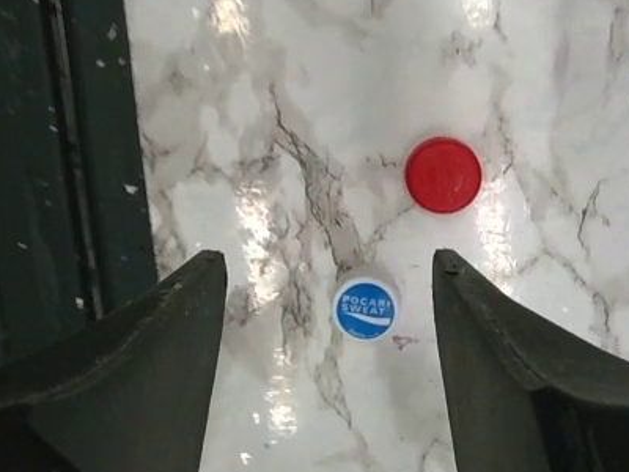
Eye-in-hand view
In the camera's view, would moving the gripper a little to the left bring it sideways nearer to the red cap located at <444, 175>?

No

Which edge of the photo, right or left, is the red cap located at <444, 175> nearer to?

Right

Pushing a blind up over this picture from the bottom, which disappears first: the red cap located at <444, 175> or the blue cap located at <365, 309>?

The blue cap

